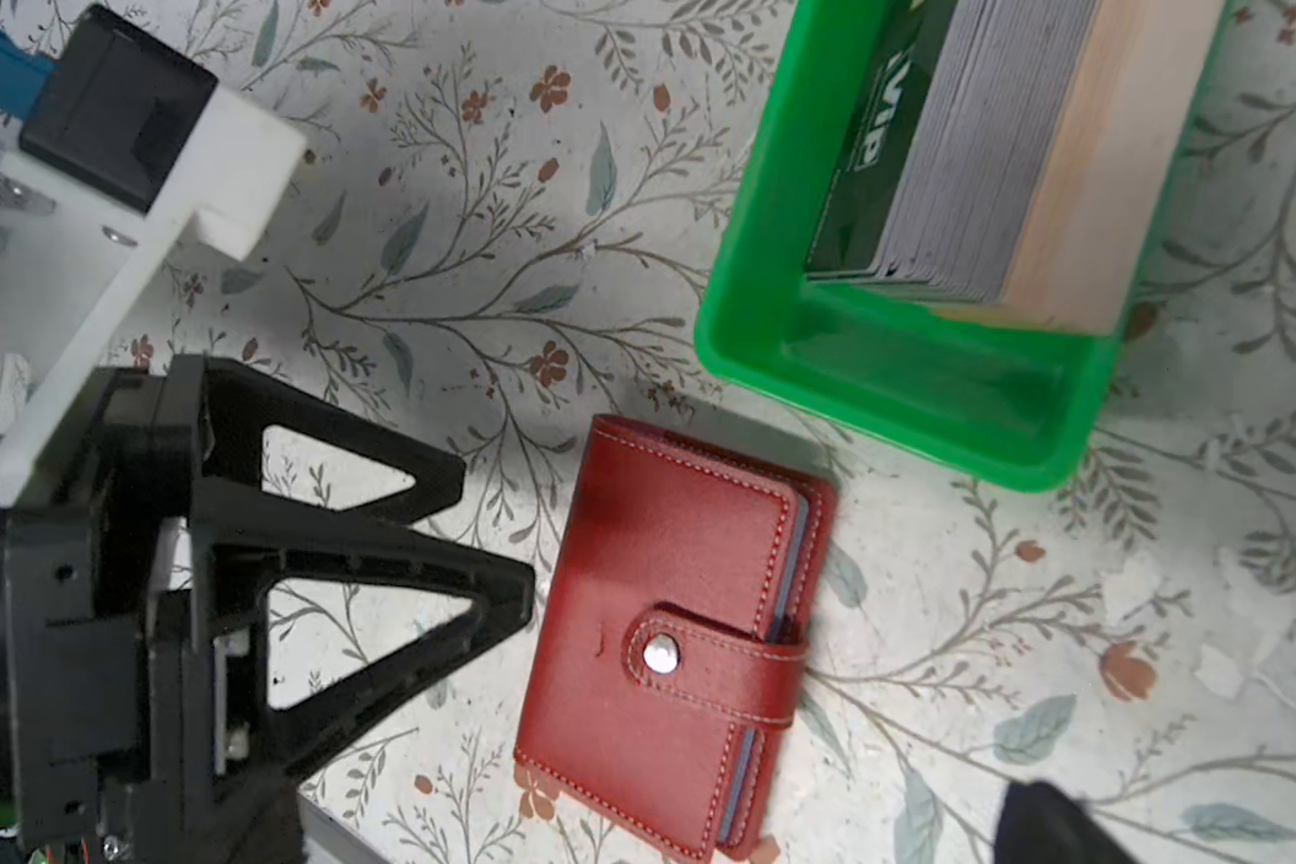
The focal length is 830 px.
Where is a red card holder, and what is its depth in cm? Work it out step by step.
Position in the image: (663, 687)
Endpoints: (627, 826), (722, 451)
Apparent size = sqrt((722 - 627)**2 + (826 - 451)**2) = 387 px
True size ~ 10.6 cm
Distance = focal length * true size / apparent size = 830 * 10.6 / 387 = 22.7 cm
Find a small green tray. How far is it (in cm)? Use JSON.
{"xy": [982, 395], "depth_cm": 22.1}
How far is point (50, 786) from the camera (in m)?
0.152
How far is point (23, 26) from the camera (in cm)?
51.0
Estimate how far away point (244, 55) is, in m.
0.397
